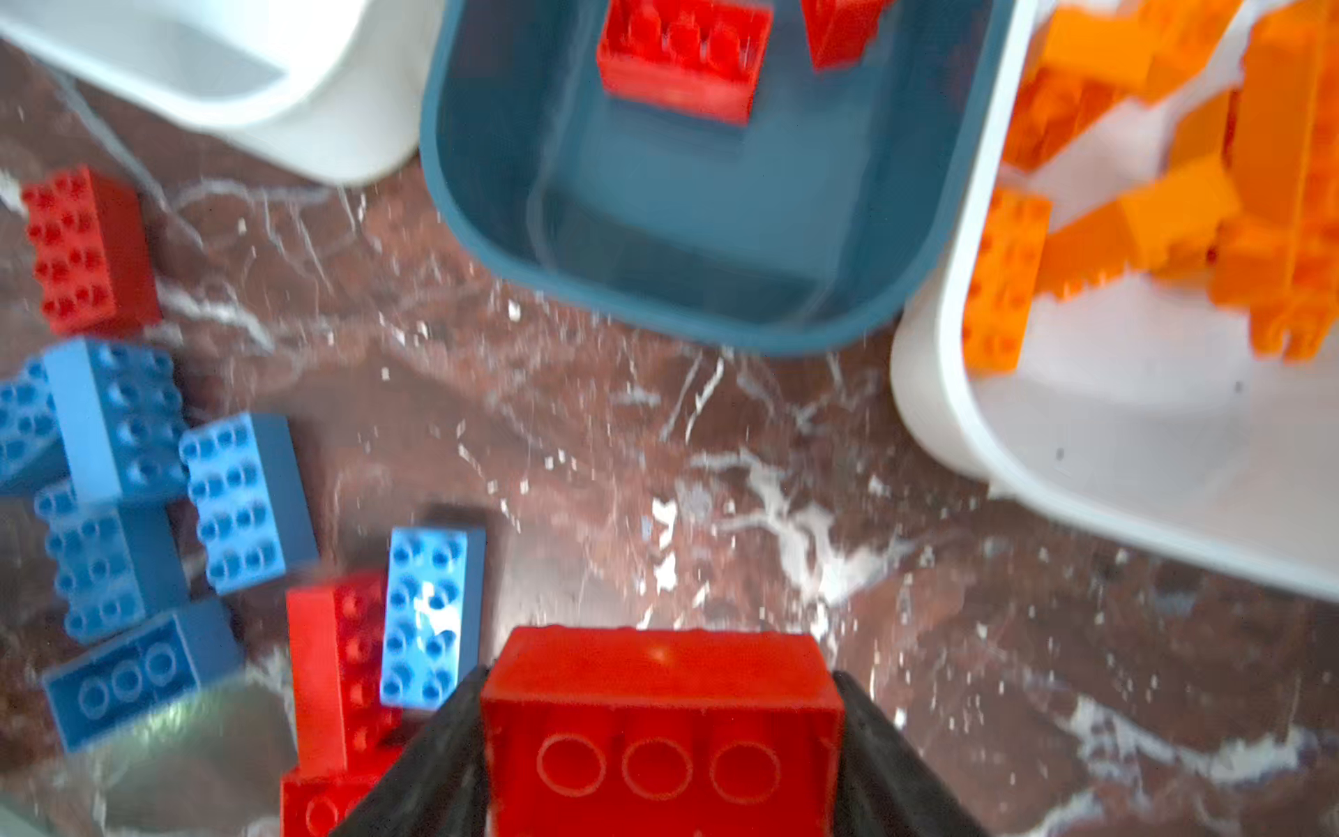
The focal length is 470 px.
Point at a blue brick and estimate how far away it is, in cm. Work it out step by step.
Pixel: (253, 530)
Edge pixels: (227, 418), (266, 580)
Apparent span = √((266 − 227)² + (580 − 418)²) = 167 px
True span ≈ 6.5 cm
Depth = focal length × true span / apparent span = 470 × 6.5 / 167 = 18.3 cm
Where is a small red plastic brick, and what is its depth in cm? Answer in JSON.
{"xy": [337, 614], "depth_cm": 18.0}
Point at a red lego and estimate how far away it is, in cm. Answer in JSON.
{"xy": [653, 734], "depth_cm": 8.4}
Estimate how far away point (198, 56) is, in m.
0.223
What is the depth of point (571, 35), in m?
0.209
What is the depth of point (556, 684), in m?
0.085
